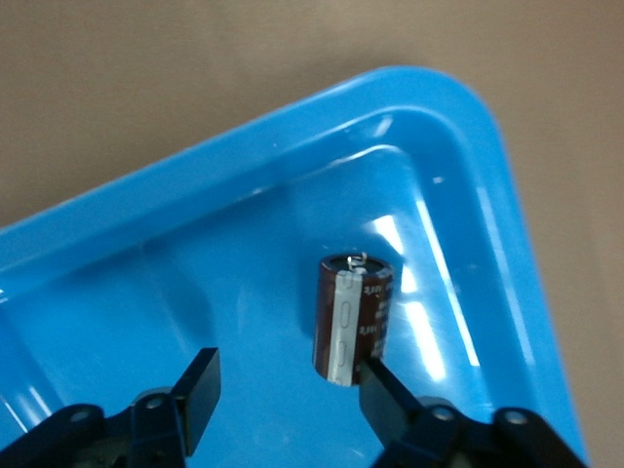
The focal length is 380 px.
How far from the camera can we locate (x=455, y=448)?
98mm

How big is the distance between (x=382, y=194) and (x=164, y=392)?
107mm

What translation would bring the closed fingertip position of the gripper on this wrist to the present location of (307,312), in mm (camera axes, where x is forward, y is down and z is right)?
(4, -29, 7)

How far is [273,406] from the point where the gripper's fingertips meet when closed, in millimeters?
27

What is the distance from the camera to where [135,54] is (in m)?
0.144

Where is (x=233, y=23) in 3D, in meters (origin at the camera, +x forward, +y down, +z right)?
(0.142, -0.081, -0.031)

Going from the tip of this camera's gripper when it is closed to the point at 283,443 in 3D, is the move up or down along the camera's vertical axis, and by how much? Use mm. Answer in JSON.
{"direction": "down", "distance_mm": 40}

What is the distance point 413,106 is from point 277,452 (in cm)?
17.2

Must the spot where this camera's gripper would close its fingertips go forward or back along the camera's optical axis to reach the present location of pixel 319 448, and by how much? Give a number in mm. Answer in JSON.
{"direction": "forward", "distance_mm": 23}

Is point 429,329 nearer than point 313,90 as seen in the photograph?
No

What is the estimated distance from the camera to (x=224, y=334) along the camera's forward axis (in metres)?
0.171

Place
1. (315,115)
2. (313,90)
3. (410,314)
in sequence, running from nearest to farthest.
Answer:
(315,115)
(313,90)
(410,314)

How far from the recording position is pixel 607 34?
0.477ft

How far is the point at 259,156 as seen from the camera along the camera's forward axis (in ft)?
0.398

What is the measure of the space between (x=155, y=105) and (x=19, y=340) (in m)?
0.123

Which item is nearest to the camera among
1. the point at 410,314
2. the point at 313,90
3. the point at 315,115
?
the point at 315,115

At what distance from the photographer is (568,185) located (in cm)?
16.0

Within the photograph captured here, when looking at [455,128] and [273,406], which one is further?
[273,406]

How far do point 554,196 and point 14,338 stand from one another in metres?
0.247

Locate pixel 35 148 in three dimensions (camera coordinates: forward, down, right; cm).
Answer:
(15.2, -3.6, -11.4)

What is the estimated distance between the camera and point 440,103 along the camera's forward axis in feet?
0.389

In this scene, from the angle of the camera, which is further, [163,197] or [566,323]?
[566,323]

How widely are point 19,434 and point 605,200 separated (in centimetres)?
28.7

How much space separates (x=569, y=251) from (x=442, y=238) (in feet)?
0.201

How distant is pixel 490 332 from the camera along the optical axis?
0.157 m

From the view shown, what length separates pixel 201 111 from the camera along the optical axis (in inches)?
5.90

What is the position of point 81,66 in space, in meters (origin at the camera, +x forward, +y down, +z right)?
(0.145, -0.066, -0.091)
